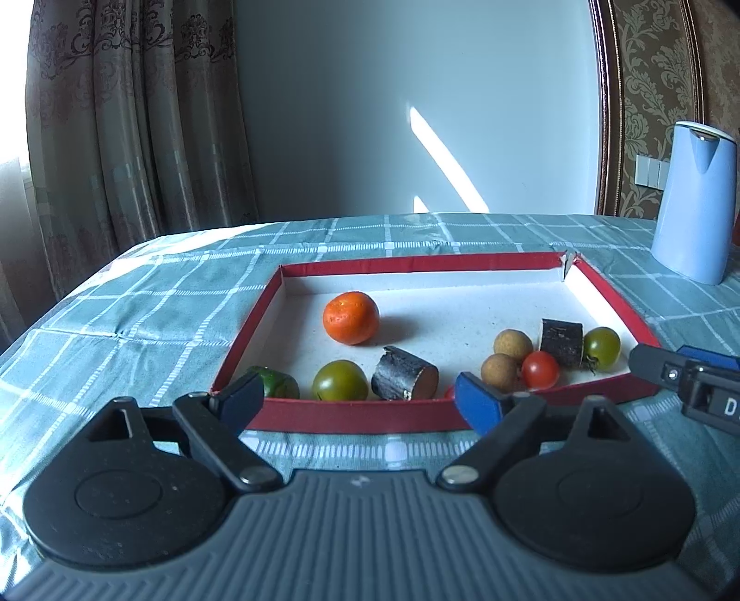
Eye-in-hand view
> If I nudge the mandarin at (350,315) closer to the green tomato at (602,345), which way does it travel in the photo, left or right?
Right.
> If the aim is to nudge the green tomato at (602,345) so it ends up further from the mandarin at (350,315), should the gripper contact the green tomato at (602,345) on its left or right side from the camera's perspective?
Left.
